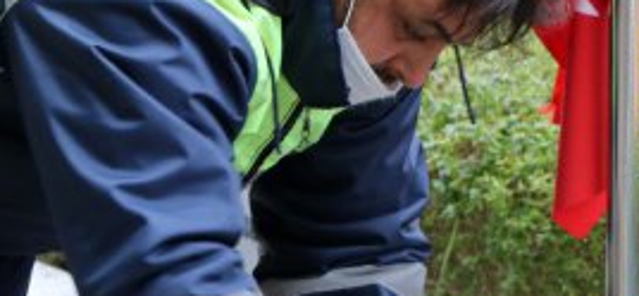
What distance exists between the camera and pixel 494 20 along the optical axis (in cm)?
305

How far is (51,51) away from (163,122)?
0.18m

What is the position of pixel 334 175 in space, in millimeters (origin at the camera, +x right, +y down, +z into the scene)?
(23, 40, 3675)

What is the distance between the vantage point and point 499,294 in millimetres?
4743

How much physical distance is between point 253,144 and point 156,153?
0.42 m

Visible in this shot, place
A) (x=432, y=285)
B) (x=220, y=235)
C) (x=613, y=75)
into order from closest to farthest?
(x=220, y=235) → (x=613, y=75) → (x=432, y=285)

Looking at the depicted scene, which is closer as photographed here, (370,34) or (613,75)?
(370,34)

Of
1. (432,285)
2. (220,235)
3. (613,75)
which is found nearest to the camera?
(220,235)

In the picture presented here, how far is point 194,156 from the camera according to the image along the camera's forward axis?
2.77m

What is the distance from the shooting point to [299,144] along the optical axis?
10.9ft

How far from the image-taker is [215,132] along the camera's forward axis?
2.83m

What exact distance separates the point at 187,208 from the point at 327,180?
0.94m

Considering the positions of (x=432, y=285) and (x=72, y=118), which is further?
(x=432, y=285)

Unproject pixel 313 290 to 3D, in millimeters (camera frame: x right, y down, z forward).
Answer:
(-9, 209, 3715)

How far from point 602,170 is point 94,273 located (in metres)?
1.28

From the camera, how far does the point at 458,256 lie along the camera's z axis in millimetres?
4798

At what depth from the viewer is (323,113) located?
3.29 meters

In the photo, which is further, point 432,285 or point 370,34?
point 432,285

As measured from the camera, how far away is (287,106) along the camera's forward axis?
3.19 meters

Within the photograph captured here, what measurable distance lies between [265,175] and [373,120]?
0.80 feet

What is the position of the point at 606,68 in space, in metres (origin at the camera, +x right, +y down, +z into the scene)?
(0.42, -0.12, 3.75)

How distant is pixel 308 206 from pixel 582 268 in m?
0.98

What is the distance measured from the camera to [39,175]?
3153 mm
